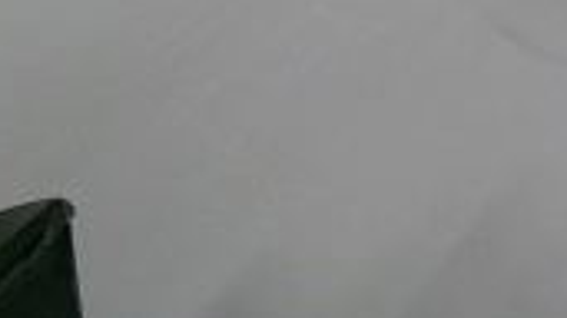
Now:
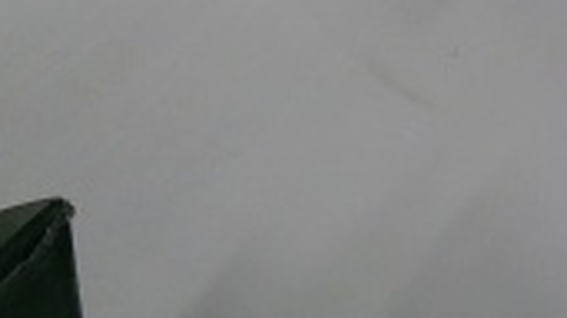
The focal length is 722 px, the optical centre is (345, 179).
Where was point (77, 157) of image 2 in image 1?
[234, 96]
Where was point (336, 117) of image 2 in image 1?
[465, 69]
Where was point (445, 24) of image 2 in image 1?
out of view
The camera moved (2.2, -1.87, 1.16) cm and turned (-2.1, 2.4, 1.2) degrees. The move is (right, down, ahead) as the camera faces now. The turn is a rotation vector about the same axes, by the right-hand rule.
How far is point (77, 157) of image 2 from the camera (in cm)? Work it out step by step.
In image 1: (234, 96)
Lens distortion: small
Without the rotation = (234, 96) rotated by (2.1, -2.4, -1.2) degrees = (200, 71)
Disparity in x = 200 - 77 = 123 px
Pixels from centre = 200 - 345 = -145 px
Depth = (focal length * move right - pixels from centre * move ahead) / disparity = (722 * 2.2 - (-145) * 1.16) / 123 = (1588.4 - (-168.2)) / 123 = 1756.6 / 123 = 14.3 cm
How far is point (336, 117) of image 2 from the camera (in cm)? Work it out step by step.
In image 1: (465, 69)
Lens distortion: small
Without the rotation = (465, 69) rotated by (2.1, -2.4, -1.2) degrees = (432, 40)
Disparity in x = 432 - 336 = 96 px
Pixels from centre = 432 - 345 = 87 px
Depth = (focal length * move right - pixels from centre * move ahead) / disparity = (722 * 2.2 - 87 * 1.16) / 96 = (1588.4 - 100.92) / 96 = 1487.48 / 96 = 15.5 cm
